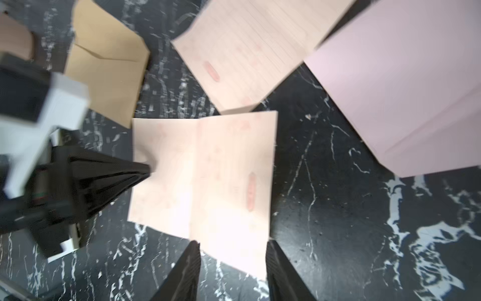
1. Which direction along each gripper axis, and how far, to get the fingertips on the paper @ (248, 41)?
Right: 15mm; up: 108mm; forward: 164mm.
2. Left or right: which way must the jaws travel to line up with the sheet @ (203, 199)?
Left.
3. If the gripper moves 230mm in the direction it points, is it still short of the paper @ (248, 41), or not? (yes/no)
No.
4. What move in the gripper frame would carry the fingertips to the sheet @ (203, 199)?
Left: 39mm; down: 52mm; forward: 98mm.
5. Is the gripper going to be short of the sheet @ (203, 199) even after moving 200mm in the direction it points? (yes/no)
No.
